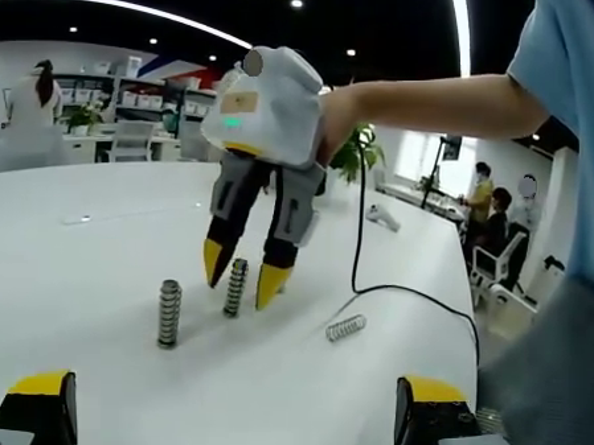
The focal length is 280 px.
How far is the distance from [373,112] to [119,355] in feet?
0.988

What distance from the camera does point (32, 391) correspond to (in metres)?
0.043

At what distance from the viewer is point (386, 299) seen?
14.70 inches

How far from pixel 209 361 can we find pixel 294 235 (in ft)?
0.388

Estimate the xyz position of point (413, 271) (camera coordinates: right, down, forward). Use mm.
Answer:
(235, 90, 517)

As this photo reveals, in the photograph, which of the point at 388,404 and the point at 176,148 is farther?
the point at 176,148

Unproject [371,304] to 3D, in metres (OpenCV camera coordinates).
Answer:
(0.100, 0.104, 0.347)

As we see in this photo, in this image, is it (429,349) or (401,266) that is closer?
(429,349)

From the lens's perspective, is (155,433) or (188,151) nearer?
(155,433)

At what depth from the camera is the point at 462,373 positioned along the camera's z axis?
9.49 inches

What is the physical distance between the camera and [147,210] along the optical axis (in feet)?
1.542

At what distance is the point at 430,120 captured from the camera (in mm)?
249

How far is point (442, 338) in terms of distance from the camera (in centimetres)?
30.3

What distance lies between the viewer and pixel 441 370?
0.789ft

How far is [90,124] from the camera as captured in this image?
255.4 cm

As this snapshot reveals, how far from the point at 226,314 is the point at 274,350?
0.060 metres

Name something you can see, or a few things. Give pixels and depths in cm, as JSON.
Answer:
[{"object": "standing springs", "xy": [171, 313], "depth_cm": 17.6}]

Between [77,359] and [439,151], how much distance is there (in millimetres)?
3241
